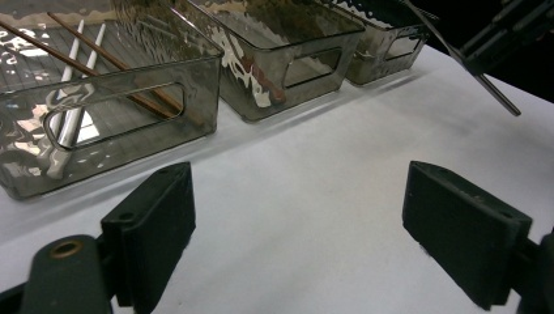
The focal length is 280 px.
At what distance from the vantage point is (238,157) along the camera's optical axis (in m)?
0.243

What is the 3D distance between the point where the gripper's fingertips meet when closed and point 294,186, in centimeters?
11.9

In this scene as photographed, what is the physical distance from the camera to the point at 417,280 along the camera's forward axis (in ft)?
0.631

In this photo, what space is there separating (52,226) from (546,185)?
17.42 inches

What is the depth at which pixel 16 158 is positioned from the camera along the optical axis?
0.159 m

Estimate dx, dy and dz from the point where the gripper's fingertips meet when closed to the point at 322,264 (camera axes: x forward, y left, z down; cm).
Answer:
(7.4, -2.1, 6.4)

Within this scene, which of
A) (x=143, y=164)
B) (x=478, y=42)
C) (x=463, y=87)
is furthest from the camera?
(x=463, y=87)

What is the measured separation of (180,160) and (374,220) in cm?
16.1

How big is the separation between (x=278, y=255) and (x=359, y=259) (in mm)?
57

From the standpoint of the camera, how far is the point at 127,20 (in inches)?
13.24

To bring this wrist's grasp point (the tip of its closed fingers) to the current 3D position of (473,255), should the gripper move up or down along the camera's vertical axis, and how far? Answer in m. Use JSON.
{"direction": "down", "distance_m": 0.018}

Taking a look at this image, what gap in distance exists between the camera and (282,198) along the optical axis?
221 millimetres

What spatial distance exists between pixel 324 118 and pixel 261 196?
13.1cm

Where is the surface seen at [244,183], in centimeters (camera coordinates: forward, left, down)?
(22.4, 2.5, 2.1)

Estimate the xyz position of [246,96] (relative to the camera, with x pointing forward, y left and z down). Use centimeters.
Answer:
(25.9, 2.8, -5.6)

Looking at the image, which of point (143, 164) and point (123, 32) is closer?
point (143, 164)

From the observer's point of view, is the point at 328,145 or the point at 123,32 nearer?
the point at 328,145

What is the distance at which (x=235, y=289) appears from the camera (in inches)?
6.55

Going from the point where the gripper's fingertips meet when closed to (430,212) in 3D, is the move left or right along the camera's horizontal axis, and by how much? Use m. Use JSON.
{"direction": "right", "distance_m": 0.037}

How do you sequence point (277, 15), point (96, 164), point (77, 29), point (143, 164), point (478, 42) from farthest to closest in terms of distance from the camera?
point (277, 15) → point (77, 29) → point (478, 42) → point (143, 164) → point (96, 164)

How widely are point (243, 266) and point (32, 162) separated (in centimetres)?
14.0

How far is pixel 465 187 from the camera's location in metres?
0.077

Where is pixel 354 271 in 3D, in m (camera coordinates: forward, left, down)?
(0.189, -0.052, 0.076)

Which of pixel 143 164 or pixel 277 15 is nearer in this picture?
pixel 143 164

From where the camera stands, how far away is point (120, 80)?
0.552ft

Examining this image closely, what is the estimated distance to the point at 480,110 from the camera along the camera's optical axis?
0.395 m

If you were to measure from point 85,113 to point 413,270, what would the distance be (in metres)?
0.288
